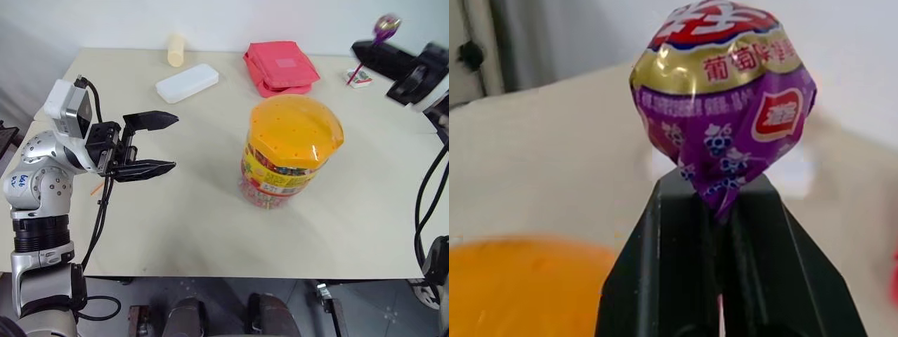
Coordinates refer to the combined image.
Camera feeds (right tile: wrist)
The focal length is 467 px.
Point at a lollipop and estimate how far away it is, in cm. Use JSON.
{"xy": [722, 96], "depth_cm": 7.0}
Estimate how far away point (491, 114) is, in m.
0.792
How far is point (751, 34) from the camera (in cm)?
7.4
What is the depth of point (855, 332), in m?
0.061
